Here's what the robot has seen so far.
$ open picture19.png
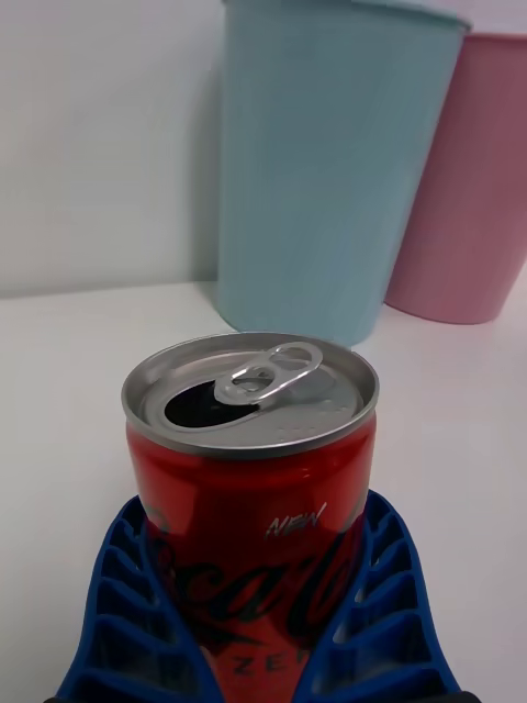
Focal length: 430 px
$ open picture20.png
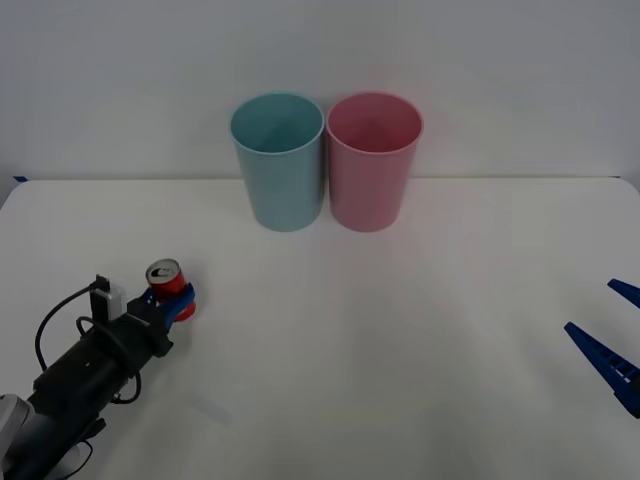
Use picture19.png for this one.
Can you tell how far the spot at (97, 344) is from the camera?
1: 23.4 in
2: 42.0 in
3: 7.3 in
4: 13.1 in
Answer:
4
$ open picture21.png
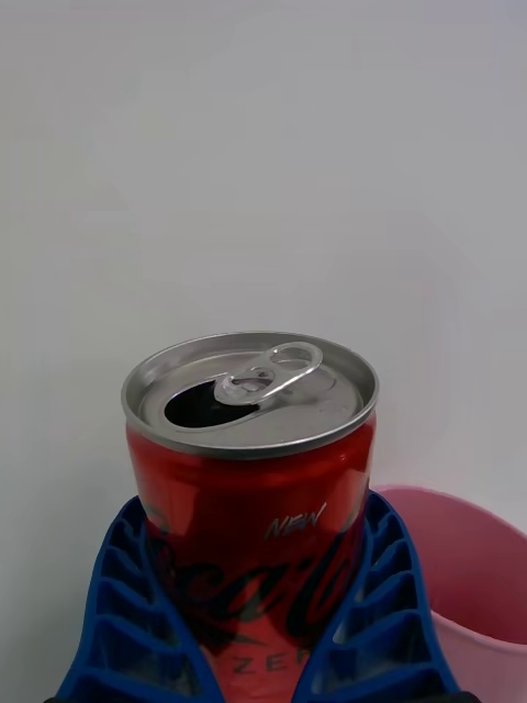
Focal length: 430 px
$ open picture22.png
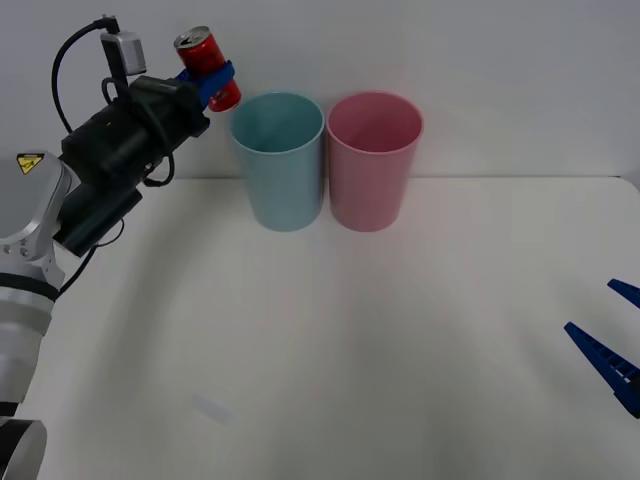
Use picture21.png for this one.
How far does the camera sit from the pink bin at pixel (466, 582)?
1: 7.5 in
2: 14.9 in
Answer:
2
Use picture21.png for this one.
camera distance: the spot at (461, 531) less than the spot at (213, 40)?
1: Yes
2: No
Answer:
2
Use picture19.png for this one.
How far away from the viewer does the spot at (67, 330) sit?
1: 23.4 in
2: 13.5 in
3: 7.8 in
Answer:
2
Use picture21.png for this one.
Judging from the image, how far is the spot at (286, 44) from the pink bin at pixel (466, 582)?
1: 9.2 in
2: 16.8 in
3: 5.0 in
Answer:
2
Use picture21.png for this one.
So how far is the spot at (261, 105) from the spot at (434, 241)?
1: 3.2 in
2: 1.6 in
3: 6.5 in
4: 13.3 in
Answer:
3
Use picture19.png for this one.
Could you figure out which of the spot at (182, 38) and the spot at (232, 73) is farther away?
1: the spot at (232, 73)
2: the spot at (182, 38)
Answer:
2
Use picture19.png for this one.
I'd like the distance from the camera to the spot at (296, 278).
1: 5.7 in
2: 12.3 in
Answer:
2
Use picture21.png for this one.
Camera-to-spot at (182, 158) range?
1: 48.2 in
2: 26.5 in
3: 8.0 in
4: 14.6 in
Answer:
3
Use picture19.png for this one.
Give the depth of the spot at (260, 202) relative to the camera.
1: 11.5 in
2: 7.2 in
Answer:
1
